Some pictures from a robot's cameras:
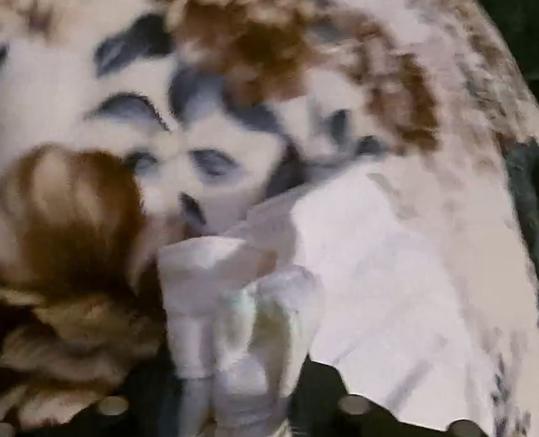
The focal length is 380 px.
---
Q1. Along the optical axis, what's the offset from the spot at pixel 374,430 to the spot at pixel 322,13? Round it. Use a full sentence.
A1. The front-to-back separation from the spot at pixel 374,430 back to the spot at pixel 322,13 is 19 cm.

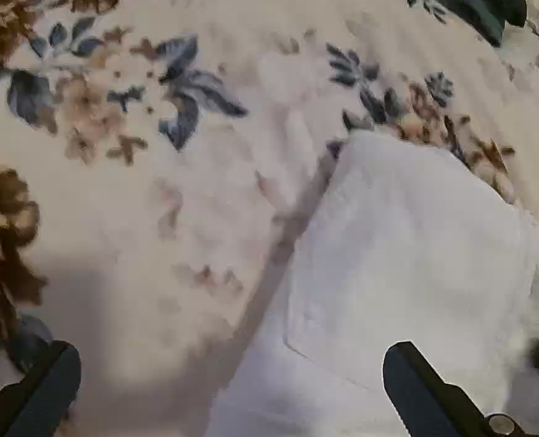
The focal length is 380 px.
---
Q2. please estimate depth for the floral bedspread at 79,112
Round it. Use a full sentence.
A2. Relative to the camera, the floral bedspread at 79,112 sits at a depth of 25 cm.

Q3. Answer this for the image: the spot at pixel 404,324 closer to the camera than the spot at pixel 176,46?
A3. Yes.

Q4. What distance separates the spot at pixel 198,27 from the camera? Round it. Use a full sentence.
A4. Judging by eye, the spot at pixel 198,27 is 28 cm from the camera.

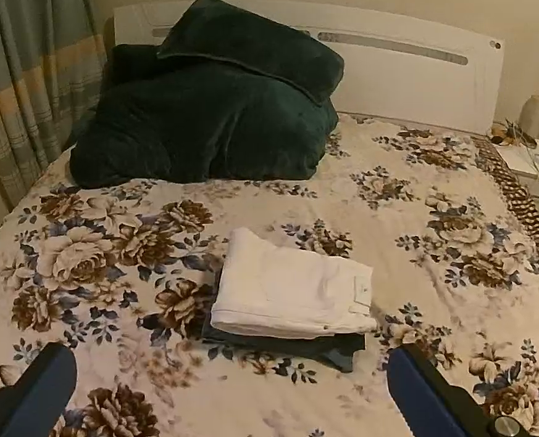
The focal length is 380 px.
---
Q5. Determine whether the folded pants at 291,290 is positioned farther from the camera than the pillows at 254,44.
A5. No.

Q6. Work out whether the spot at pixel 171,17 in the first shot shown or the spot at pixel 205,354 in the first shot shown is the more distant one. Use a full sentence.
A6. Of the spot at pixel 171,17 in the first shot shown and the spot at pixel 205,354 in the first shot shown, the one sitting further away is the spot at pixel 171,17 in the first shot shown.

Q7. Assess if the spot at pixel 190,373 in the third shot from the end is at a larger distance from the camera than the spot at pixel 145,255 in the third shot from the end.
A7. No.

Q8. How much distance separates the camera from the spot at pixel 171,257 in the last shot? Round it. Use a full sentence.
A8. Measured from the camera, the spot at pixel 171,257 in the last shot is 86 cm away.

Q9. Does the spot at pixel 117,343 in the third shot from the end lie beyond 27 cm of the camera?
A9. No.

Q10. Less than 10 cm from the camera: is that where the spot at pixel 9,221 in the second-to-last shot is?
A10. No.

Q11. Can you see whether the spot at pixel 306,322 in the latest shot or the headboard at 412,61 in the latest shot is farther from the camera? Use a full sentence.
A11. Ranking the spot at pixel 306,322 in the latest shot and the headboard at 412,61 in the latest shot by depth, the farther comes out as the headboard at 412,61 in the latest shot.

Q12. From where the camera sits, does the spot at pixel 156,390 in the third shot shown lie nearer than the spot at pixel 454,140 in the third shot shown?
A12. Yes.

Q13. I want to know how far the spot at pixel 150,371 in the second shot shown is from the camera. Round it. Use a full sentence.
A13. Seen from the camera, the spot at pixel 150,371 in the second shot shown lies at a depth of 19 cm.

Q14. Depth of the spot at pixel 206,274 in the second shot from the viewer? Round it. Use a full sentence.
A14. In camera coordinates, the spot at pixel 206,274 in the second shot has a depth of 22 cm.

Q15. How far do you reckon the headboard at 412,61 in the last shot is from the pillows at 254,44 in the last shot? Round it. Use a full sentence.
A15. The segment joining the headboard at 412,61 in the last shot and the pillows at 254,44 in the last shot has a length of 69 cm.

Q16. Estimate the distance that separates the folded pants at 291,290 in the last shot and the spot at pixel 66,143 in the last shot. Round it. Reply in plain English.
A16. Straight-line distance, the folded pants at 291,290 in the last shot to the spot at pixel 66,143 in the last shot: 119 cm.

